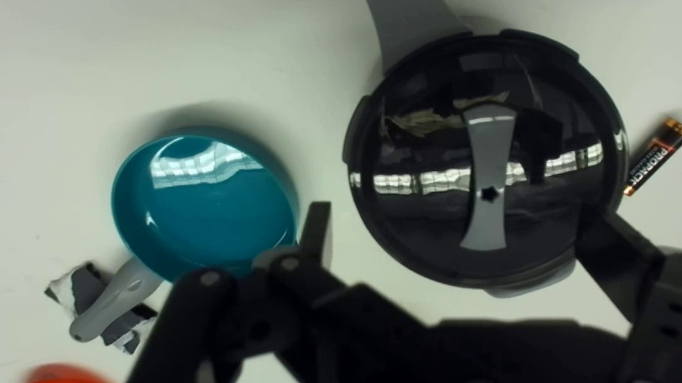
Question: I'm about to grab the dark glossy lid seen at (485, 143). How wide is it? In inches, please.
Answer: Around 4.5 inches across.

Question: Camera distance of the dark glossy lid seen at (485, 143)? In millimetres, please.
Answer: Depth: 176 millimetres.

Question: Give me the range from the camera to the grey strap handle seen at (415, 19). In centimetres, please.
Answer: Close to 17.7 centimetres.

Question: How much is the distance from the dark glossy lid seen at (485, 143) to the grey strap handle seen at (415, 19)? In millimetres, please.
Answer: Roughly 54 millimetres in a straight line.

